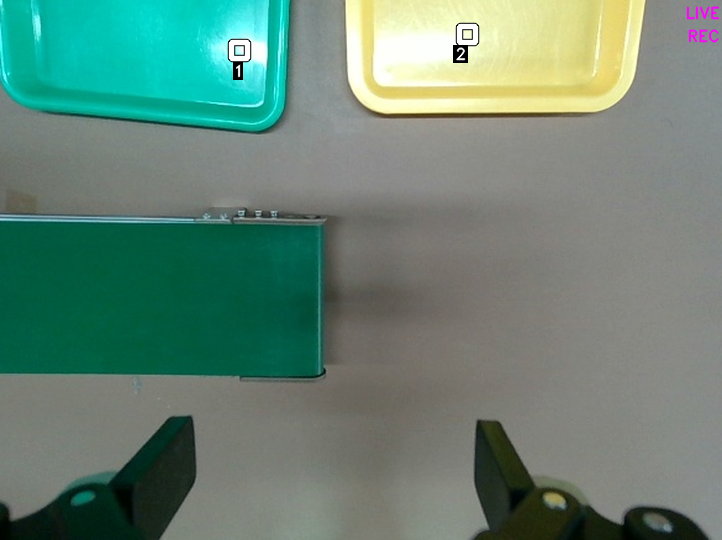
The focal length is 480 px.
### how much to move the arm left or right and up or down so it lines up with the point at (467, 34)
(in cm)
10 centimetres to the right / 24 centimetres up

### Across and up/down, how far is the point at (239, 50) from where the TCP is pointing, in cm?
11 centimetres to the left / 22 centimetres up

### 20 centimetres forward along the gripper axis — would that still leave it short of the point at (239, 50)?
yes

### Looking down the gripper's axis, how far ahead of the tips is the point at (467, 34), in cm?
31 centimetres

